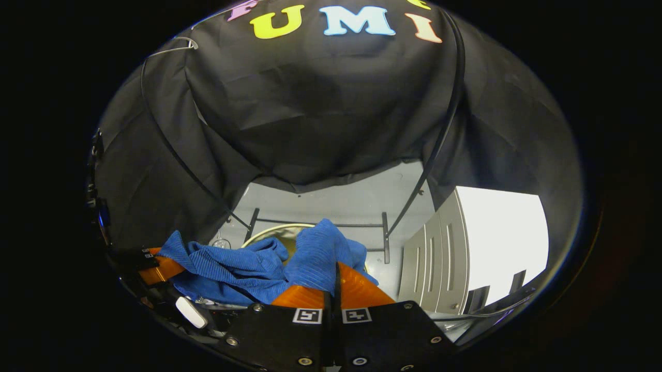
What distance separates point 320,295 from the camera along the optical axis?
86 millimetres

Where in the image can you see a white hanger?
[181, 43]

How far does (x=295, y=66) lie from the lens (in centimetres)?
57.2

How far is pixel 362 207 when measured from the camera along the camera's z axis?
3.388 feet

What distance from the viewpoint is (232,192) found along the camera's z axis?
111.3 cm

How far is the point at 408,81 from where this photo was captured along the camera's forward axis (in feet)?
2.037

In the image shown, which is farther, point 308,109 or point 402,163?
point 402,163

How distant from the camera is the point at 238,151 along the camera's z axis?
955 millimetres

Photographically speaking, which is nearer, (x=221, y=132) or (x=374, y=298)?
(x=374, y=298)

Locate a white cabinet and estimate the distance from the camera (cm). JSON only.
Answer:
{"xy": [465, 248], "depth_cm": 25.9}

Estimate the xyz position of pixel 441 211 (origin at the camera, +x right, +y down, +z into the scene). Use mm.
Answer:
(342, 75, 438)

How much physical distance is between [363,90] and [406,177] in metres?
0.749

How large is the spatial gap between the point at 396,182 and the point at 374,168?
0.659ft

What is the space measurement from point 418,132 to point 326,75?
0.672 m

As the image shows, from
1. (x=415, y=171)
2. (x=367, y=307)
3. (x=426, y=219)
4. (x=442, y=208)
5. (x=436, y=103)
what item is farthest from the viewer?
(x=415, y=171)

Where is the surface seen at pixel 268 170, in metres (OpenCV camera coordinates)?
(-0.457, -0.154, 1.105)

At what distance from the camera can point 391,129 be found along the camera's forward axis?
34.82 inches

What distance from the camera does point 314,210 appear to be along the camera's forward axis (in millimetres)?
1063

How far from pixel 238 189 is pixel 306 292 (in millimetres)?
1310
